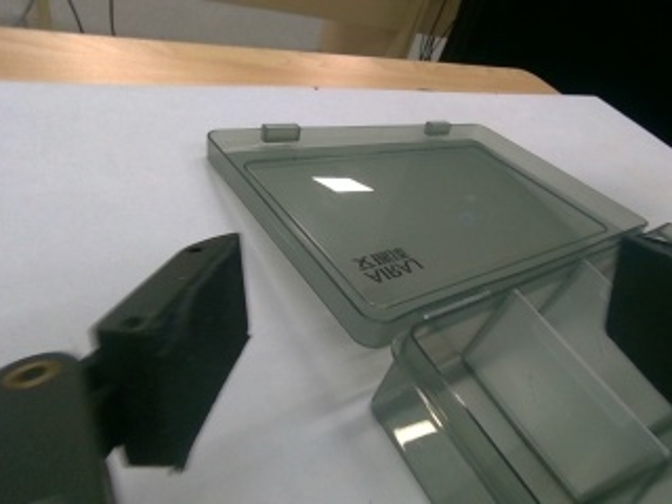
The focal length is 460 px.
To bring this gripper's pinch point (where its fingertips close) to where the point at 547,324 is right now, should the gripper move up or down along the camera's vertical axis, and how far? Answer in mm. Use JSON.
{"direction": "down", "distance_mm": 21}

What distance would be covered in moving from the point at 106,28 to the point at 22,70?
138.0cm

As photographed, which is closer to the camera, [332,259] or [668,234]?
[332,259]

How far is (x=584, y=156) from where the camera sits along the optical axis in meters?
0.37

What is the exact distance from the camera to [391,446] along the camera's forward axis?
0.14 m

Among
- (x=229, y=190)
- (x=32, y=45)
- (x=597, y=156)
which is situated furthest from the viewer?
(x=597, y=156)

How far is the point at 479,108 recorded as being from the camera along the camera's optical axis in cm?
38.0

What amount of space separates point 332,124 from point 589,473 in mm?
223

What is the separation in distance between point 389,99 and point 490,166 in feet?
0.30

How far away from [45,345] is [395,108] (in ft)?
0.87

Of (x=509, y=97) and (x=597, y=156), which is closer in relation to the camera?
(x=597, y=156)

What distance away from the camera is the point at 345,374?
0.516 ft

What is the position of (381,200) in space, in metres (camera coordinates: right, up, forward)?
(0.024, 0.027, 0.238)

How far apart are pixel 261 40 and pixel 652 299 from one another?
1.97 metres

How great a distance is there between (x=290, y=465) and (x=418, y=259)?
0.11 m

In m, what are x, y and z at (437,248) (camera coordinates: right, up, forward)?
(0.051, 0.002, 0.223)

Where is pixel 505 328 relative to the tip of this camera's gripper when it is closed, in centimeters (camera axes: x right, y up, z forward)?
(3.7, -2.4, 4.1)

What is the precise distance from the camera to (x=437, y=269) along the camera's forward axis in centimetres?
21.2

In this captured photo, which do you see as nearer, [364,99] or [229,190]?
[229,190]

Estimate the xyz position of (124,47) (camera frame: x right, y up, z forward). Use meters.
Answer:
(-0.142, 0.139, 0.322)

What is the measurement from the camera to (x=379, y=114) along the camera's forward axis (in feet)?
1.03

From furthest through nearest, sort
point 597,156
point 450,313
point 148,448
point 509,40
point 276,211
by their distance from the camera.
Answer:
point 509,40
point 597,156
point 276,211
point 450,313
point 148,448

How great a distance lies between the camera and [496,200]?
0.886 feet

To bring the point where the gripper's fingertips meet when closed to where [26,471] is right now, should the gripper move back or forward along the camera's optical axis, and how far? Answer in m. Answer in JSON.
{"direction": "back", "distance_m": 0.063}

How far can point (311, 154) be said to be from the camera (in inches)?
9.82

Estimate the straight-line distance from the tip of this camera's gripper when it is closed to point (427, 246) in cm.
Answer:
11.4

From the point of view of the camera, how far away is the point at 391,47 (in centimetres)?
174.4
